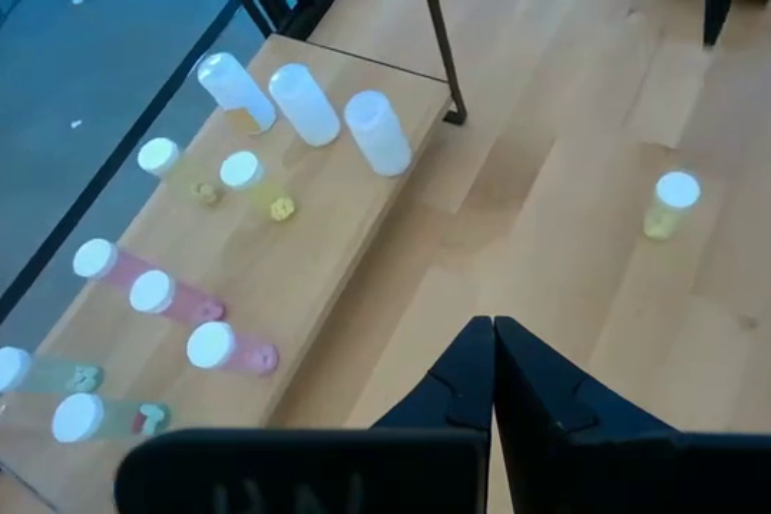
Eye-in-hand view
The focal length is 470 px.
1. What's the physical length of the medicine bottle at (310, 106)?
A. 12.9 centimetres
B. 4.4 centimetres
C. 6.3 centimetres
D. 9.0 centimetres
C
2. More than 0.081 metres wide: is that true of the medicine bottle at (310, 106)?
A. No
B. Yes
A
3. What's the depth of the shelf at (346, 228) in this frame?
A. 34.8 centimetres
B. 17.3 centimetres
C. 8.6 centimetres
A
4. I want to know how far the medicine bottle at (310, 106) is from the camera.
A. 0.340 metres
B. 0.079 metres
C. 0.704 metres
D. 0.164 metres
A
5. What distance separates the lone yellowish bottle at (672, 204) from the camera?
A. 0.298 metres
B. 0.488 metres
A
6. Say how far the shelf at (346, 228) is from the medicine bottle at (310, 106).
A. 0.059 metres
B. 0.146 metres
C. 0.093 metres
C
